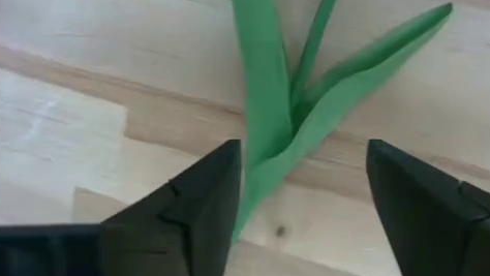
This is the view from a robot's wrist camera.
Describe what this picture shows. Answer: Two dark gripper jaws are held open around the lower part of a long, green, leaf-like item that splits into several strips on a pale wooden surface.
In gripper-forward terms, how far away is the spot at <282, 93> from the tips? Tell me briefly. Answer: 23 millimetres or so.
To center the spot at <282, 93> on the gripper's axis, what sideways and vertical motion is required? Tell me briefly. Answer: Approximately 10 millimetres to the left and 13 millimetres up.
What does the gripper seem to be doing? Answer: It seems to be reaching for a green, leaf-like item with its jaws open.
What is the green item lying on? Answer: a light wooden surface
